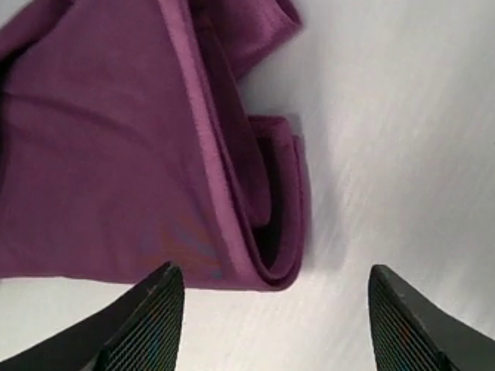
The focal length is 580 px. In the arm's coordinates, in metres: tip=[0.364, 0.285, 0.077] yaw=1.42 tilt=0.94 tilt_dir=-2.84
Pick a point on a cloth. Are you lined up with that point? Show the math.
Cloth: at (89, 148)
Going straight down, the gripper lands at: (364, 250)
Offset right in the image ≈ -0.114 m
Offset up in the image ≈ 0.036 m
Image right, in the arm's axes = (cos(yaw), sin(yaw)) = (cos(1.42), sin(1.42)) = (0.150, 0.989)
Image up, in the arm's axes = (-sin(yaw), cos(yaw)) = (-0.989, 0.150)
Move = offset right * image right + offset up * image up = -0.114 * (0.150, 0.989) + 0.036 * (-0.989, 0.150) = (-0.053, -0.107) m
New position = tip + move = (0.364, 0.285) + (-0.053, -0.107) = (0.311, 0.178) m
Distance to move = sqrt((-0.053)^2 + (-0.107)^2) = 0.119 m
Lined up (within 0.02 m)? 0.119 >= 0.02, so no
